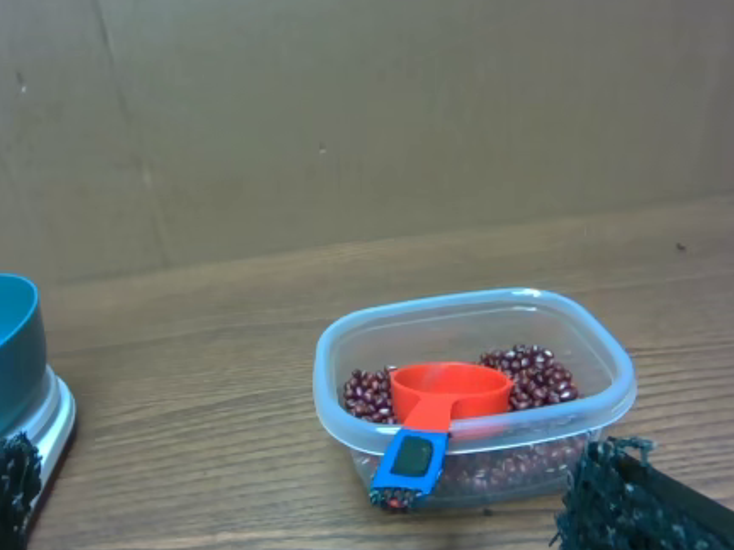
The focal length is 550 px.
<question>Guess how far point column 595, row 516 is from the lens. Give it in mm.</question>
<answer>94 mm</answer>
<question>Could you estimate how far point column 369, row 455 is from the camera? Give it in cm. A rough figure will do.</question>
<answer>28 cm</answer>
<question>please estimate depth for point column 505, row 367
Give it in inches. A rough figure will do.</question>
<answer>14 in</answer>
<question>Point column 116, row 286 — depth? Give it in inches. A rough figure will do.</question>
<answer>23 in</answer>
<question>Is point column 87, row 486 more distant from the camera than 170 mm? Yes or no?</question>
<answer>yes</answer>
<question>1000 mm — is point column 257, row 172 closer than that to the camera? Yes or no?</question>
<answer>yes</answer>
